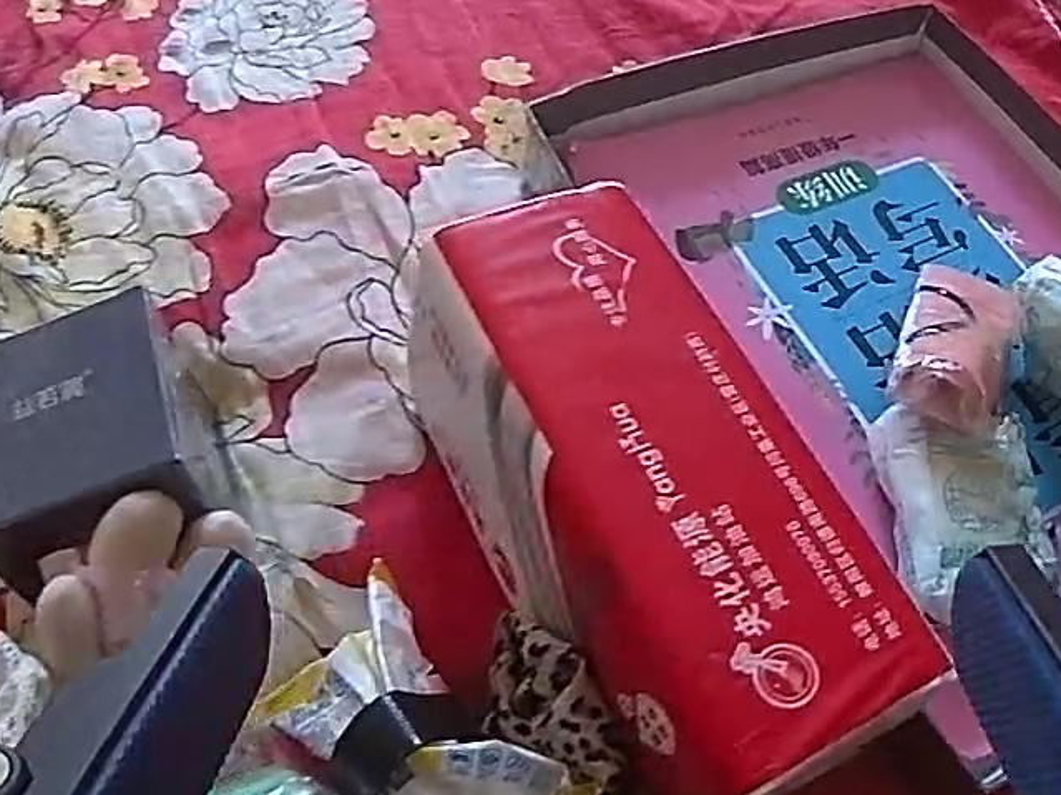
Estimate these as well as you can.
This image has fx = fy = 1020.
<question>Grasp planning: width of the red tissue pack @ <641, 498> (cm)? Number only.</question>
<answer>9.1</answer>
<question>Please tell me the depth of the red tissue pack @ <641, 498> as seen from the camera. Answer in cm. Number only.</question>
<answer>24.8</answer>
<question>How far is the dark grey box @ <78, 415> from me, looking through this camera (cm)? Number only.</question>
<answer>27.0</answer>
